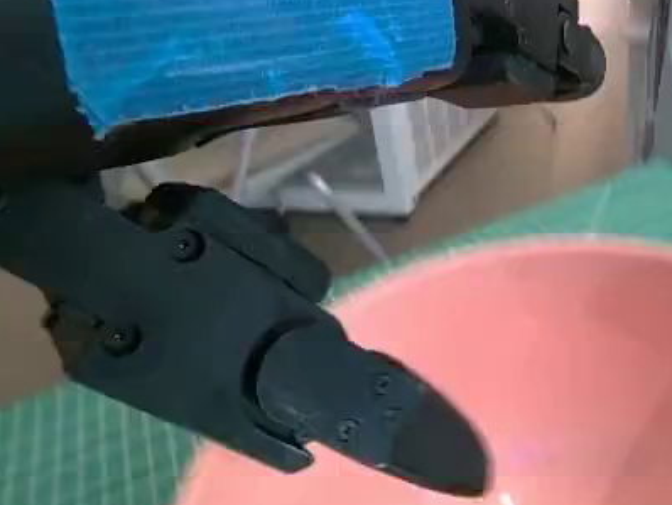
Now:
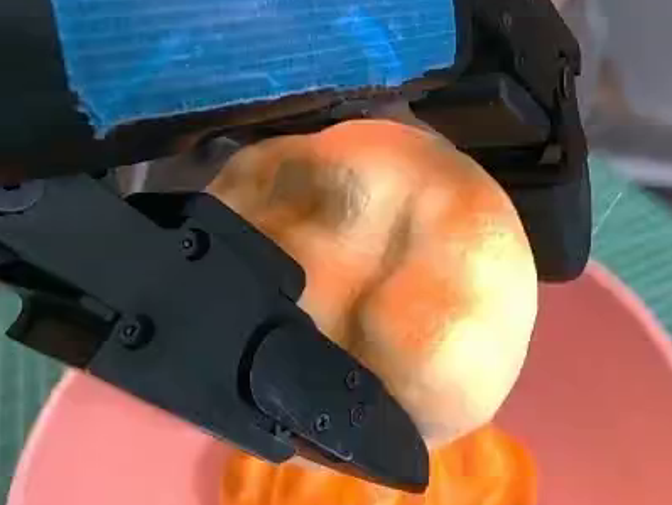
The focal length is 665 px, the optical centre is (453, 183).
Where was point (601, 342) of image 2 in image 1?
out of view
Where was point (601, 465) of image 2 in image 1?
out of view
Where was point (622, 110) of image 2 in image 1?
out of view
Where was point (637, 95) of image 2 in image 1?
out of view
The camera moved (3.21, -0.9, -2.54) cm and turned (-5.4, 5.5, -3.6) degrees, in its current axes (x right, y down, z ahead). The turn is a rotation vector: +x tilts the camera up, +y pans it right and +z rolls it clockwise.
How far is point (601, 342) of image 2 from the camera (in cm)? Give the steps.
Match in image 1: out of view, so can't triangulate
Depth by eye ≈ 24.0 cm
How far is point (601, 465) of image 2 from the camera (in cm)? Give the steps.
Match in image 1: out of view, so can't triangulate
Depth by eye ≈ 23.6 cm
